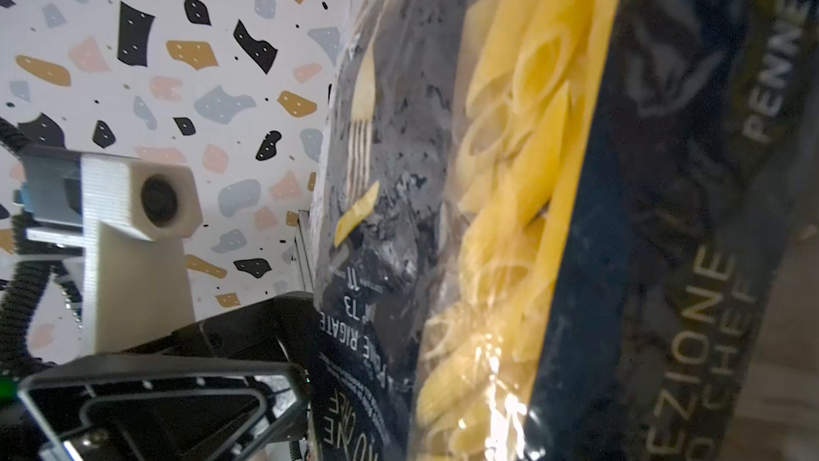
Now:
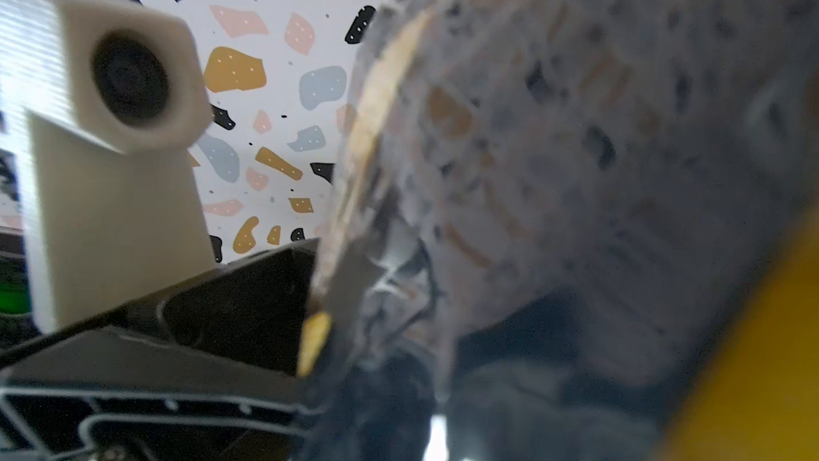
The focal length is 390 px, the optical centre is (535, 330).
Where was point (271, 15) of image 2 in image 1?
[189, 148]
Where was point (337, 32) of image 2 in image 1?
[248, 153]
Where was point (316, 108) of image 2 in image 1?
[235, 215]
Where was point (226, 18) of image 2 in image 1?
[149, 154]
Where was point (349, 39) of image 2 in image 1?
[259, 157]
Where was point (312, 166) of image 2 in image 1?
[235, 263]
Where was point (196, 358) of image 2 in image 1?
moved
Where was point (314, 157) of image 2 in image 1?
[235, 255]
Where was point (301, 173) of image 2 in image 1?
[225, 270]
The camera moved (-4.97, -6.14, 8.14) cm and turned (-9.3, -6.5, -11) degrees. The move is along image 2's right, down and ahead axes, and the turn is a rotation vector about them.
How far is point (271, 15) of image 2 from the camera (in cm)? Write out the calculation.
In image 1: (189, 148)
Lens distortion: small, but non-square pixels can throw off triangulation
Depth by eye ≈ 38.3 cm
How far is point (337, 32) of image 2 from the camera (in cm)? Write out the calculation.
In image 1: (248, 153)
Lens distortion: small, but non-square pixels can throw off triangulation
Depth by eye ≈ 40.4 cm
